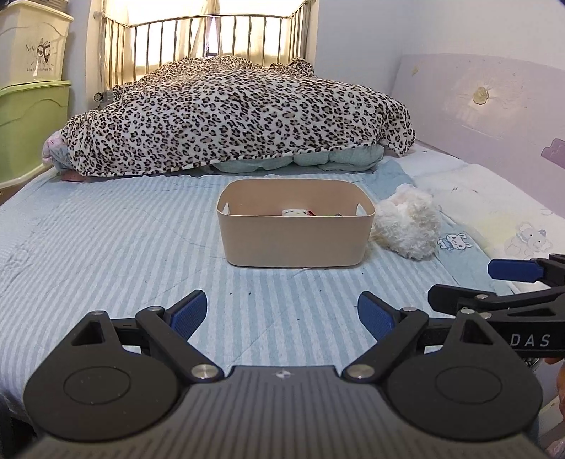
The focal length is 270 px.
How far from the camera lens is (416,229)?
0.508 metres

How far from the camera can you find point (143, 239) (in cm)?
54.2

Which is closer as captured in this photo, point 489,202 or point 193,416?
point 193,416

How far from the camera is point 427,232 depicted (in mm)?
497

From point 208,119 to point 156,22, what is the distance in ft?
5.390

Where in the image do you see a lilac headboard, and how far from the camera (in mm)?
(489, 112), 777 mm

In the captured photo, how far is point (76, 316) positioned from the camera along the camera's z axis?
1.079 ft

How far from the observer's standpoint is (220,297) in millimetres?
420

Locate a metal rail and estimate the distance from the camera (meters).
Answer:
(212, 34), 1.654 meters

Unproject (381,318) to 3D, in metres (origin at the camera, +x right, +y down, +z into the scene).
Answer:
(0.045, 0.040, 0.110)

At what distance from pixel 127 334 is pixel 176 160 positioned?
2.934ft

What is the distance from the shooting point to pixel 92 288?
1.285 feet

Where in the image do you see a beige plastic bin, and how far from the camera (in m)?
[295, 240], 0.460 m

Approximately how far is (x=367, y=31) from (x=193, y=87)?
3.874 feet

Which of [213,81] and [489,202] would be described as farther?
[213,81]

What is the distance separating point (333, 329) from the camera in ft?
1.234

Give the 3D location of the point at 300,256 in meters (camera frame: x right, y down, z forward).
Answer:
(0.033, 0.049, 0.480)

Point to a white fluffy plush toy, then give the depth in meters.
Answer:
(407, 226), 0.518 meters

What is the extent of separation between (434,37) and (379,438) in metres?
1.743

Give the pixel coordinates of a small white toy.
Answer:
(294, 212)

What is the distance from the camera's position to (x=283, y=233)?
0.452m

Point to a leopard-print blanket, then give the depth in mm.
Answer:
(233,116), 838 mm

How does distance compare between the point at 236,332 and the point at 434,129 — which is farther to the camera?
the point at 434,129
